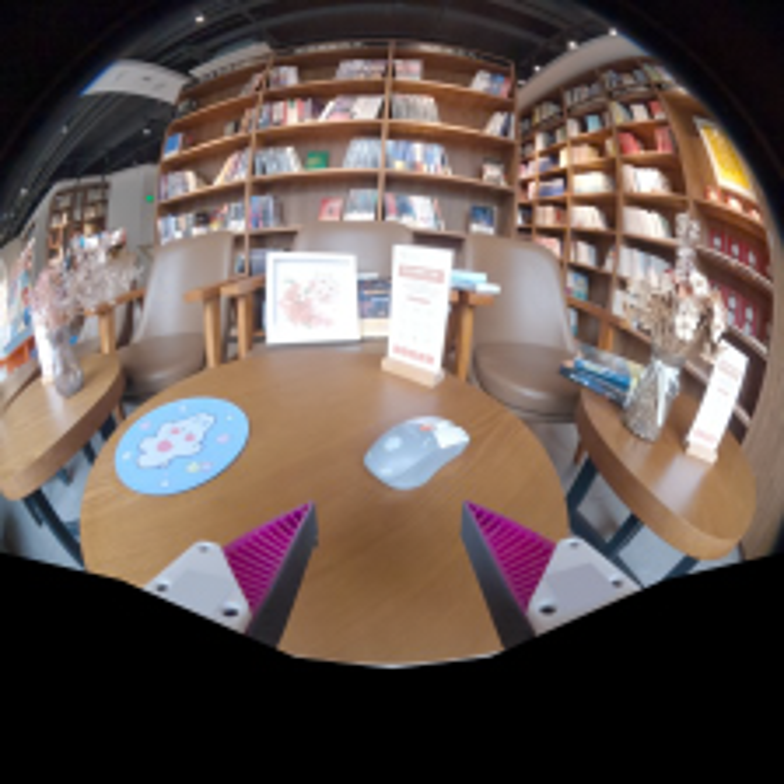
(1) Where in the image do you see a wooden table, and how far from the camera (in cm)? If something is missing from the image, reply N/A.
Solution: (299, 491), 27.8 cm
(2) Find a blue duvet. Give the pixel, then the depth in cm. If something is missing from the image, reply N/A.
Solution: N/A
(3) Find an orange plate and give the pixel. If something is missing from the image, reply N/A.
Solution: N/A
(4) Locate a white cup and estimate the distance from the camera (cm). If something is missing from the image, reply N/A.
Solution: N/A
